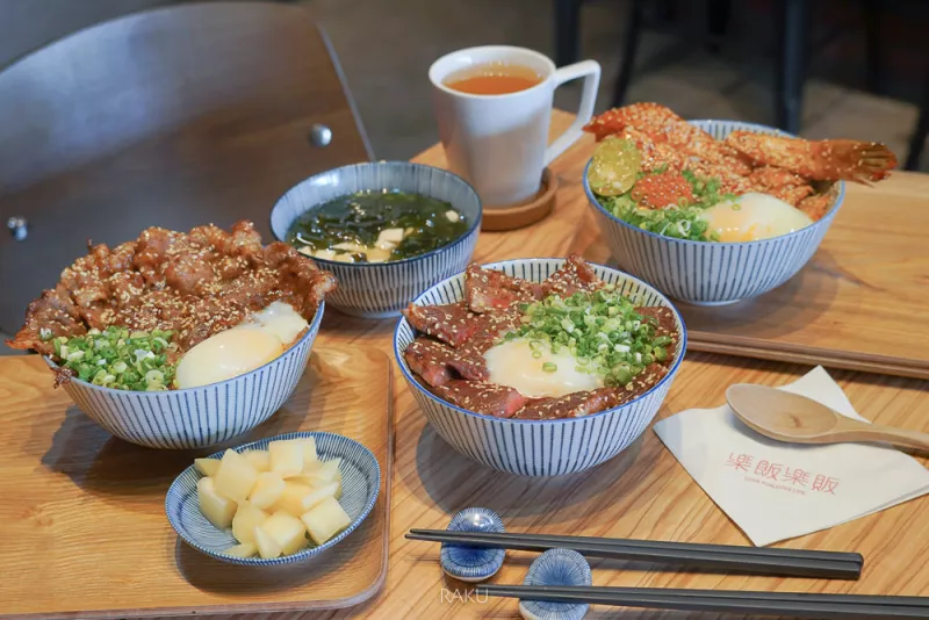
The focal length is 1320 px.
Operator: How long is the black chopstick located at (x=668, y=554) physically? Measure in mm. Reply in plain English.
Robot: Somewhere around 212mm.
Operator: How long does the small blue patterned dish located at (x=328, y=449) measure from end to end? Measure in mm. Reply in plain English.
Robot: Approximately 106mm.
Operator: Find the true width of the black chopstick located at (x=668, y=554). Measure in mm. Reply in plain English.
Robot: Around 8mm across.
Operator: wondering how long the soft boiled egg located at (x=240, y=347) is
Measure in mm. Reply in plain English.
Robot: Estimated 73mm.
